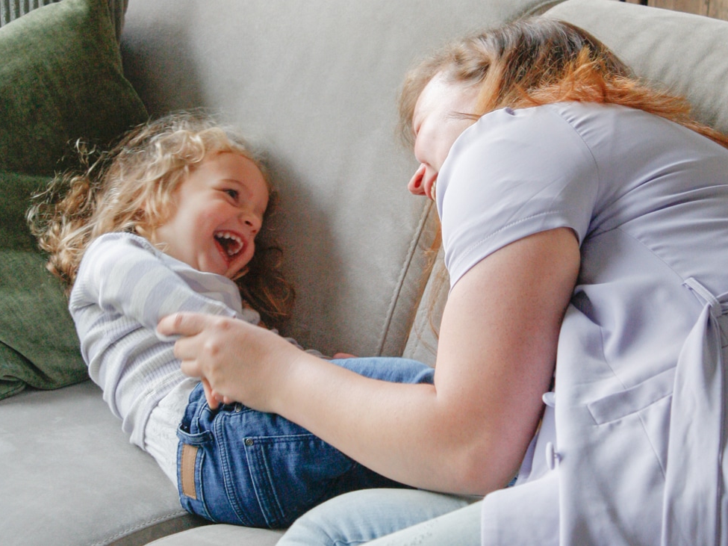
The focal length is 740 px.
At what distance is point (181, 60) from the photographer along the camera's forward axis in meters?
1.58

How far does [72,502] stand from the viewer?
97cm

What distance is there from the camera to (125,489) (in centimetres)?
102

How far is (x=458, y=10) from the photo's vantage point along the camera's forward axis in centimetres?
129

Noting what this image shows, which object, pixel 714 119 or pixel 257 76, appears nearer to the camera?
pixel 714 119

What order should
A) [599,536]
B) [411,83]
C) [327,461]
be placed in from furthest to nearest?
1. [411,83]
2. [327,461]
3. [599,536]

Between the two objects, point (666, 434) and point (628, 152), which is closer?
point (666, 434)

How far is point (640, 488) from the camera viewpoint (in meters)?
0.60

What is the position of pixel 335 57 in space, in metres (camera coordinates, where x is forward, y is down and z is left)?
(1.38, -0.40, 0.05)

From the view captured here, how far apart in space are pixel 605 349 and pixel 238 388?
0.45 meters

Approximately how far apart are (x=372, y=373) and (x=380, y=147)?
440 millimetres

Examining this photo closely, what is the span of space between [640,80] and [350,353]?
24.9 inches

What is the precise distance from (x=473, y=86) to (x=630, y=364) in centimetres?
45

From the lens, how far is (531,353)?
698 millimetres

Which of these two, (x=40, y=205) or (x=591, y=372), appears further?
(x=40, y=205)

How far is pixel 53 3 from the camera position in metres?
1.57

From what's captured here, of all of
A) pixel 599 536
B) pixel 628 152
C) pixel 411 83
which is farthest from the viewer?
pixel 411 83

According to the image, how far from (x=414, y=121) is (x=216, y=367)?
0.44 metres

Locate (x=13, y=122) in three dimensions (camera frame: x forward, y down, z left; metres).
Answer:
(1.39, -0.28, 0.66)

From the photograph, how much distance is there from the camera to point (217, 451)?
1002 mm

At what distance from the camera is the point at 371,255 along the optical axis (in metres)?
1.27

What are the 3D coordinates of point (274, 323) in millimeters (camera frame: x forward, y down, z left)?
(1397, 96, 170)

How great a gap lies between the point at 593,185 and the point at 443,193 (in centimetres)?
16
